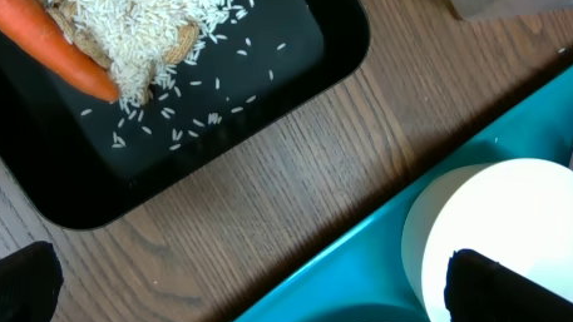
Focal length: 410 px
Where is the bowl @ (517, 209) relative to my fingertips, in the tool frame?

16.7 cm right / 9.1 cm down / 13.5 cm forward

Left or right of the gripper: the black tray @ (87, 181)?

Left

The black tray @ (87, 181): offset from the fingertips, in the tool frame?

9.3 cm left / 5.7 cm down / 11.7 cm forward

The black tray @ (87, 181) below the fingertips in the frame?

No

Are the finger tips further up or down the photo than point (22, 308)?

Up

